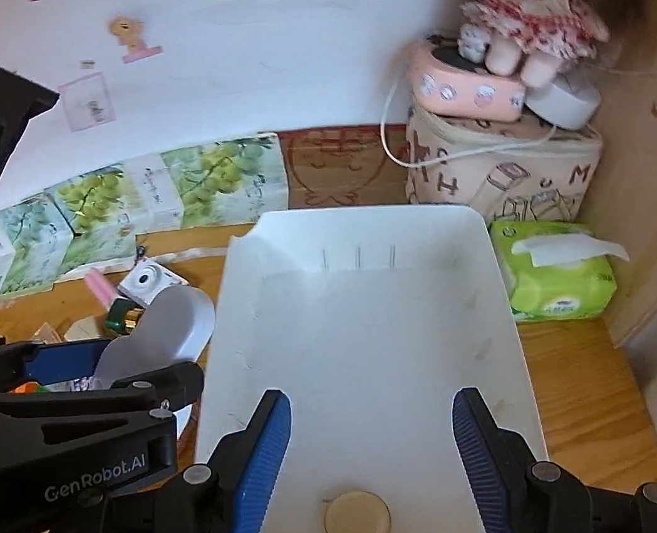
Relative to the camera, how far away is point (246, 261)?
0.386 metres

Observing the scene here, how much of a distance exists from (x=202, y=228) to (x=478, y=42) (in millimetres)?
404

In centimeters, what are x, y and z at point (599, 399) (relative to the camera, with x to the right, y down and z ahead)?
(27.4, 13.2, 30.6)

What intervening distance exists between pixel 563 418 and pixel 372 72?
0.423 metres

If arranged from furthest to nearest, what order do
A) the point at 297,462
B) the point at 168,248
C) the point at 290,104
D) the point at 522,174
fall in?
the point at 168,248 → the point at 290,104 → the point at 522,174 → the point at 297,462

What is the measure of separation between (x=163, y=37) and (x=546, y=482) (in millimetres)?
474

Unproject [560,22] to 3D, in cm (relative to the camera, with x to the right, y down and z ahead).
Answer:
(18.8, -21.8, 23.9)

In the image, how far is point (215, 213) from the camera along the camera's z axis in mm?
521

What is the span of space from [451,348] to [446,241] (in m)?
0.114

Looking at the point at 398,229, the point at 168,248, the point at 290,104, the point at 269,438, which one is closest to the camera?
the point at 269,438

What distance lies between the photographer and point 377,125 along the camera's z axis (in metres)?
0.459

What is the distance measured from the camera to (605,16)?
8.74 inches

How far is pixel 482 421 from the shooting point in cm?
8.9

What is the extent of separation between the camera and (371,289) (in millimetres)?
417

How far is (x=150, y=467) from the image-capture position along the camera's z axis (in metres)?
0.089

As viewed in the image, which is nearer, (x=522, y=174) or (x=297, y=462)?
(x=297, y=462)

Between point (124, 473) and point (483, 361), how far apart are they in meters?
0.330

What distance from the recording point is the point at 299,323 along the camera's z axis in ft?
1.300

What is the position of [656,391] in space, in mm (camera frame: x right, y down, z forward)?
(347, 128, 287)

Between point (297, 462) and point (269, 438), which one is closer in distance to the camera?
point (269, 438)

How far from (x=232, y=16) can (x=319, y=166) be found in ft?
0.757

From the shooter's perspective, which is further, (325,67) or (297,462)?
(325,67)

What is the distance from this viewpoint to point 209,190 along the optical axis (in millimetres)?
517
